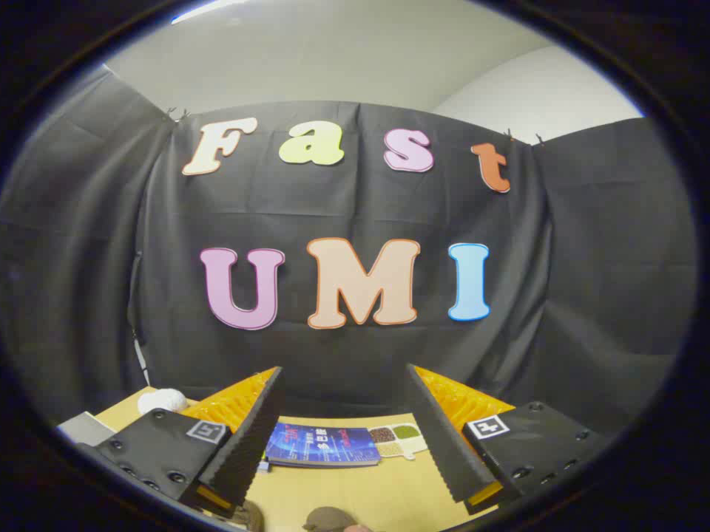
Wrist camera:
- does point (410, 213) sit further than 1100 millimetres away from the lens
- no
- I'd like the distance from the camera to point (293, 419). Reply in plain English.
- That's 541 millimetres.
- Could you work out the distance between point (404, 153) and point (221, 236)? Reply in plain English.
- I get 735 millimetres.
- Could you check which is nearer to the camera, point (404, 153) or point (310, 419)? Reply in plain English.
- Pretty sure it's point (310, 419).
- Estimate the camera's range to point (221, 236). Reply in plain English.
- Around 734 millimetres.
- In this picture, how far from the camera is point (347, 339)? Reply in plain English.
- Around 747 millimetres.
